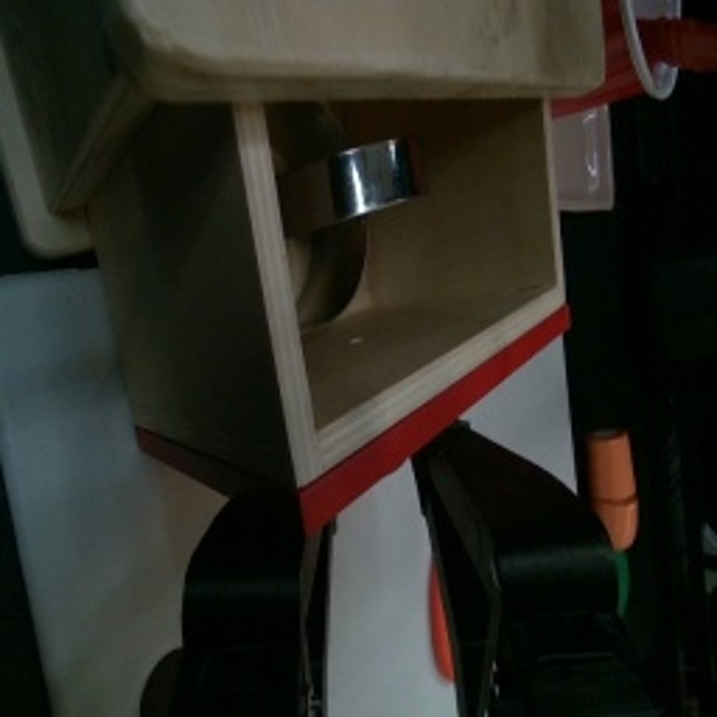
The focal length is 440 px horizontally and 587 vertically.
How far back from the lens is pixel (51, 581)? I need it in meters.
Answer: 0.141
